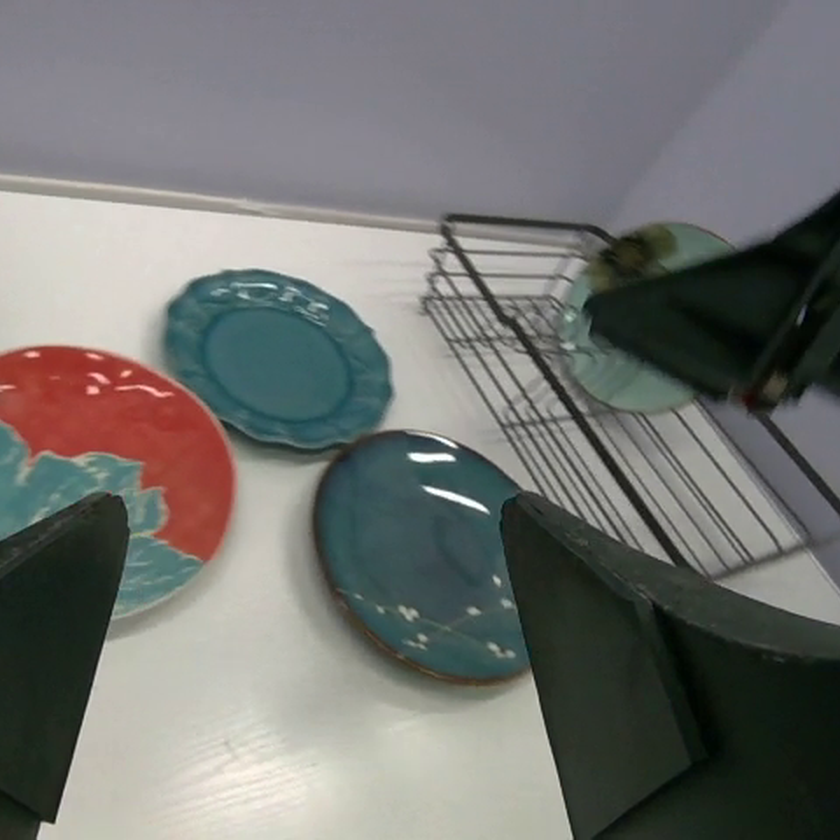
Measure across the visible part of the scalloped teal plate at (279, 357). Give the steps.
True size ≈ 20.2 cm
Opposite edges: (169, 305), (384, 412)
Size in pixels = sqrt((384 - 169)^2 + (412 - 305)^2) = 240 px
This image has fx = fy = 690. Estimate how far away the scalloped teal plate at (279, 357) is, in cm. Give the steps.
Depth = focal length * true size / size in pixels = 690 * 20.2 / 240 = 58.1 cm
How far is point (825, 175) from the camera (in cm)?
74.8
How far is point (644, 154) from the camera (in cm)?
91.5
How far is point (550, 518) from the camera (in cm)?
12.5
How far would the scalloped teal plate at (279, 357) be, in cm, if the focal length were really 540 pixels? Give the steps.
Depth = focal length * true size / size in pixels = 540 * 20.2 / 240 = 45.5 cm
